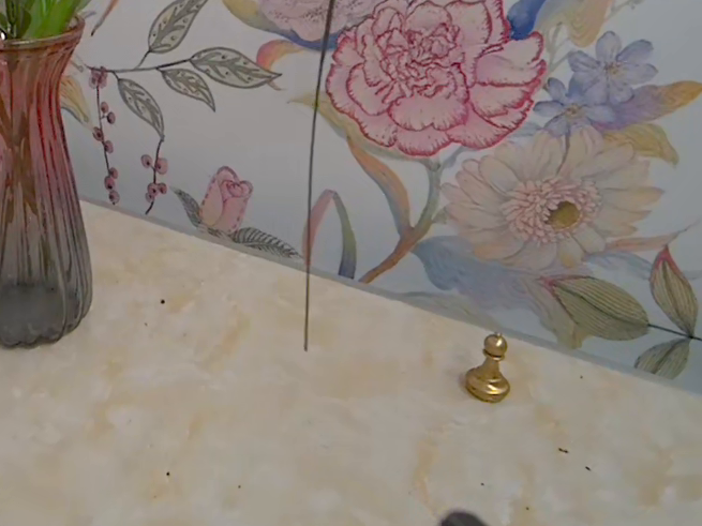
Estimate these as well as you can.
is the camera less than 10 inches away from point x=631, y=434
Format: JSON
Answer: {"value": false}
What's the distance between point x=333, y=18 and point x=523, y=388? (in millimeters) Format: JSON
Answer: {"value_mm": 299}
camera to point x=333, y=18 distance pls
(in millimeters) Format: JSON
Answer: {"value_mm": 633}
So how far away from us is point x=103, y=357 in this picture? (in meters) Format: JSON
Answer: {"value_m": 0.498}
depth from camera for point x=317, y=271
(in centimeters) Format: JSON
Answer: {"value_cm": 73.8}
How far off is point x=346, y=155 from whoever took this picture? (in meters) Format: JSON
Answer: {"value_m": 0.682}
